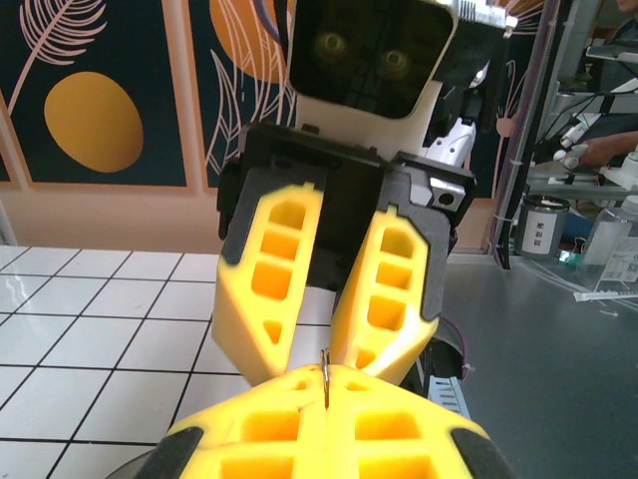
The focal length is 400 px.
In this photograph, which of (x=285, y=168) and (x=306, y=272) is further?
(x=285, y=168)

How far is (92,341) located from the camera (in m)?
0.54

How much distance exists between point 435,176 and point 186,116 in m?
0.65

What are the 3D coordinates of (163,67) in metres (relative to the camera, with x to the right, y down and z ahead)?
(-0.260, -0.296, 0.666)

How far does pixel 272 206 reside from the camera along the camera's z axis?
0.420 ft

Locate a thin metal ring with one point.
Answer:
(324,365)

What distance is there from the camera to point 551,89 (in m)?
0.63

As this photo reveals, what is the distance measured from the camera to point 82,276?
0.68 m

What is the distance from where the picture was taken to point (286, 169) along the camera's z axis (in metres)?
0.14

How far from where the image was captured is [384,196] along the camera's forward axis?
0.14 meters

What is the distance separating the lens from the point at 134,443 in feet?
1.36

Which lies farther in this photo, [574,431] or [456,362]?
[456,362]

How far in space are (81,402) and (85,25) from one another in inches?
22.84

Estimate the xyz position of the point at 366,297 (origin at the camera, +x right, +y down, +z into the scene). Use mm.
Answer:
(14, 16, 116)

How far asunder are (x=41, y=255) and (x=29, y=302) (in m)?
0.15

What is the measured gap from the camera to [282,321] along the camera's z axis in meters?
0.11

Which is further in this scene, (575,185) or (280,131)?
(575,185)

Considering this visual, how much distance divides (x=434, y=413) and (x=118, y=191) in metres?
0.83
